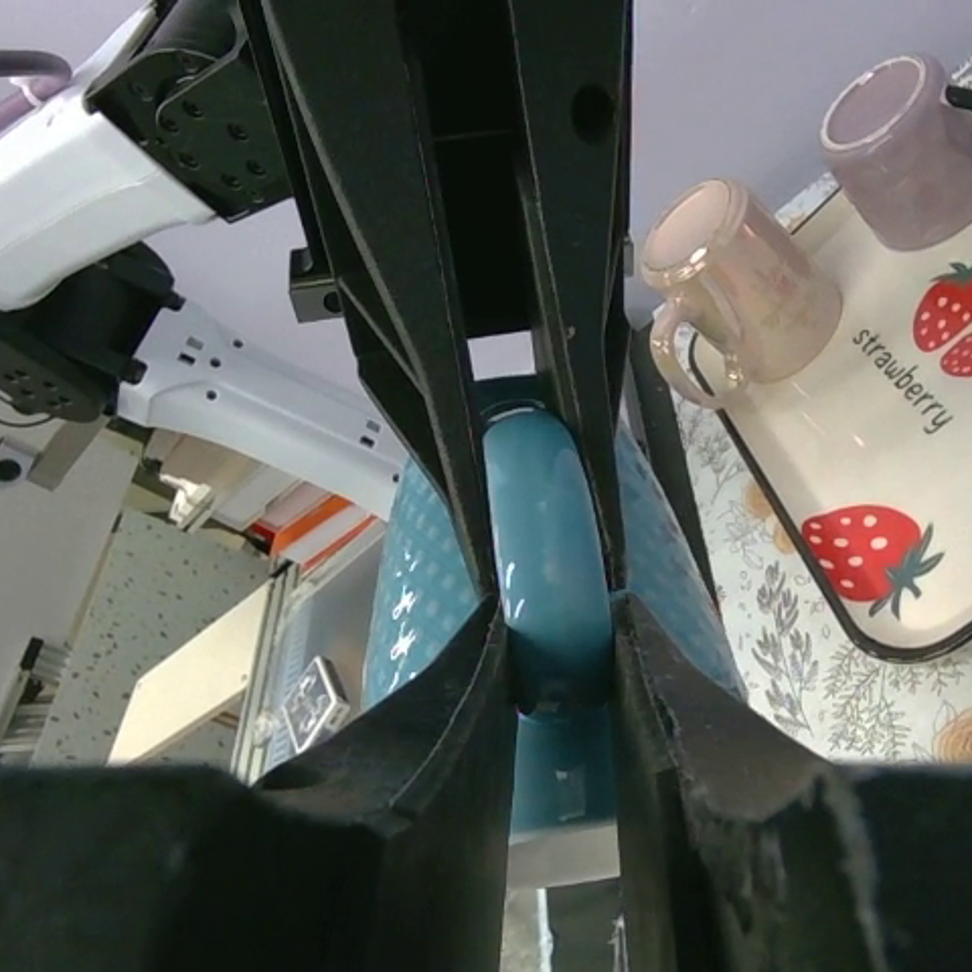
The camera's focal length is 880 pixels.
To tow the mug at (742, 284) over to the handle at (968, 100), which way should the robot drag it, left or right?
Right
If you stood where the camera is, facing the same way, which way, right or left, would you turn your head to look straight at the handle at (968, 100)?
Right
To fix the centring error on the mug at (742, 284), should the camera be rotated right or left?
Right
